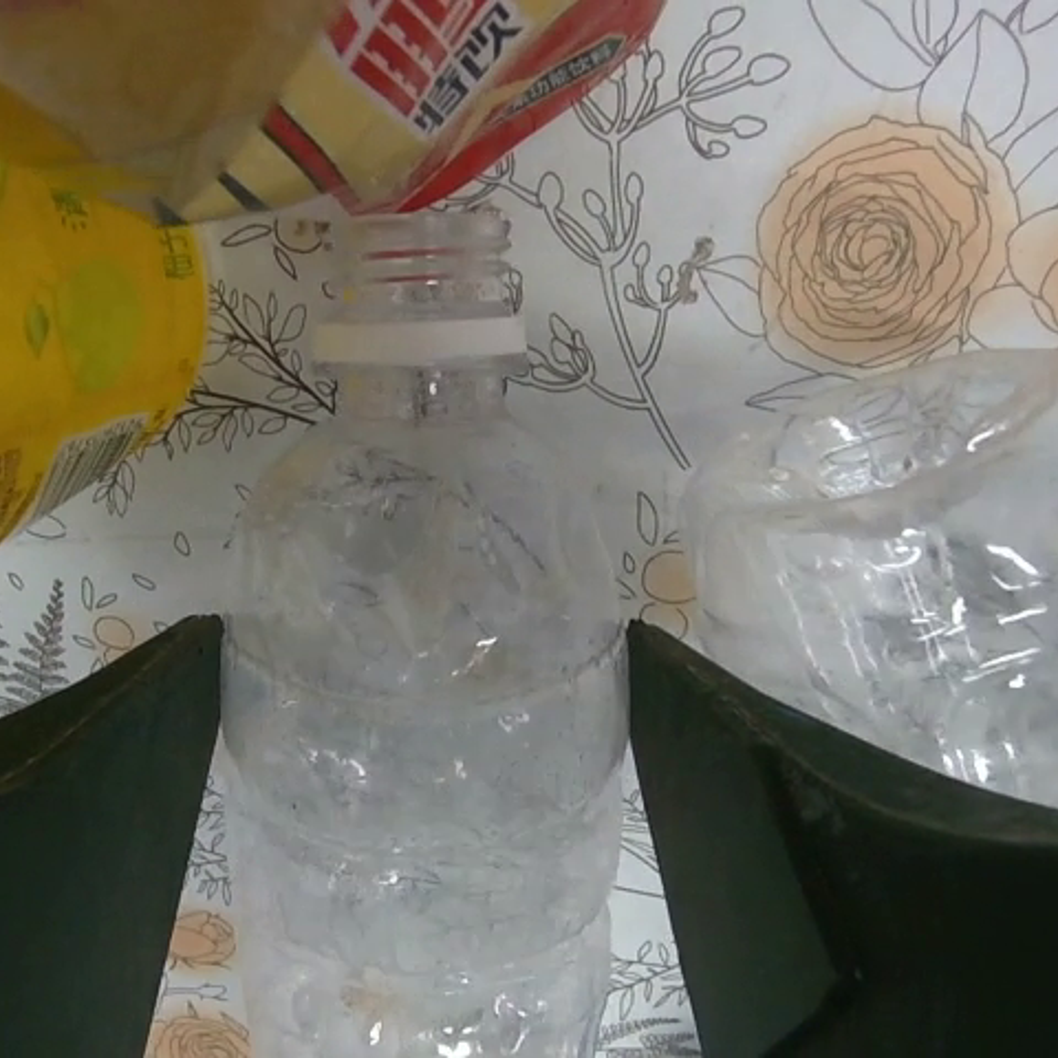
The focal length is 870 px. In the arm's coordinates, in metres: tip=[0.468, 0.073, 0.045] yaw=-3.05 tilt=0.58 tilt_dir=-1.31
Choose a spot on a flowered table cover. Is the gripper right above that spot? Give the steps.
Flowered table cover: pixel (810, 197)
Spot straight below the gripper: (424, 641)
Gap right in the picture ≈ 0.061 m
Gap up in the picture ≈ 0.074 m
Picture right, in the arm's axes = (cos(yaw), sin(yaw)) = (cos(-3.05), sin(-3.05)) = (-0.996, -0.091)
Picture up, in the arm's axes = (-sin(yaw), cos(yaw)) = (0.091, -0.996)
Move = gap right · picture right + gap up · picture up = 0.061 · (-0.996, -0.091) + 0.074 · (0.091, -0.996) = (-0.054, -0.079) m
Goal = tip + move = (0.468, 0.073) + (-0.054, -0.079) = (0.414, -0.006) m
Length of the move = √((-0.054)² + (-0.079)²) = 0.096 m
Lined up (within 0.02 m)? 0.096 ≥ 0.02, so no
